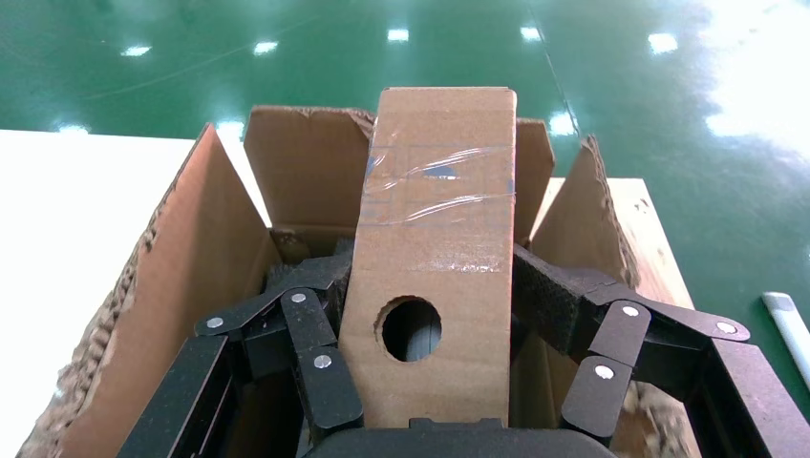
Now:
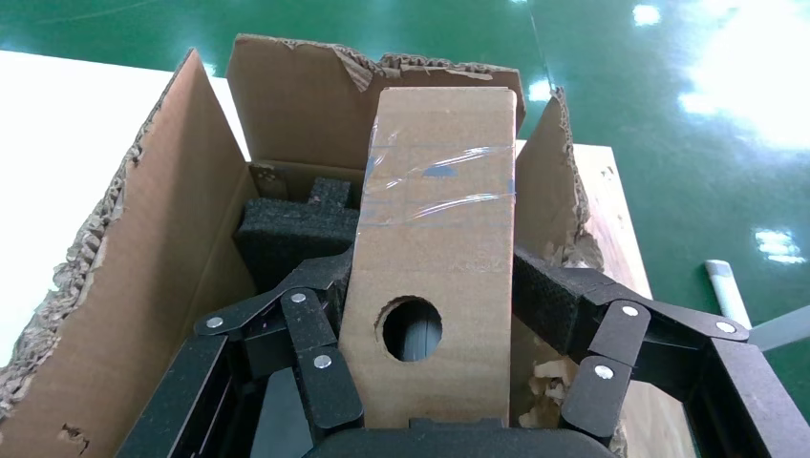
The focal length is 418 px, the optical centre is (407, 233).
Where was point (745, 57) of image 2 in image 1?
[775, 77]
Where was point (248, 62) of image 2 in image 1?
[265, 132]
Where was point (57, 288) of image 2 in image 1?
[60, 393]
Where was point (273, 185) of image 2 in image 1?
[295, 248]
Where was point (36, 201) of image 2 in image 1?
[65, 277]
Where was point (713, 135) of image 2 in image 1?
[751, 159]
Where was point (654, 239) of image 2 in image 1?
[700, 273]
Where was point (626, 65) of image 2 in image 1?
[648, 94]
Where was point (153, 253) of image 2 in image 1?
[167, 338]
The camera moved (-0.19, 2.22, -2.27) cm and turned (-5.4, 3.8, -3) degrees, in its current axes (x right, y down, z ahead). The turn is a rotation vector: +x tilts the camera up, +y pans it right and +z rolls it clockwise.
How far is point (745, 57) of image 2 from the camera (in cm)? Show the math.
In image 1: (775, 77)
Lens distortion: small
Without the rotation = (775, 77) rotated by (5.4, -3.8, 3) degrees = (749, 59)
Shift in x = 749 - 745 = 4 px, too small to triangulate
Depth by eye ≈ 177.9 cm
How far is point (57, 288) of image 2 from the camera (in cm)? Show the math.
In image 1: (60, 393)
Lens distortion: small
Without the rotation = (60, 393) rotated by (5.4, -3.8, 3) degrees = (15, 338)
Shift in y = 338 - 288 = 50 px
Pixels from centre = 338 - 233 = 105 px
Depth = (focal length × move down - pixels from centre × move ahead) / shift = (418 × 2.22 - 105 × (-2.27)) / 50 = (927.96 - (-238.35)) / 50 = 1166.31 / 50 = 23.3 cm
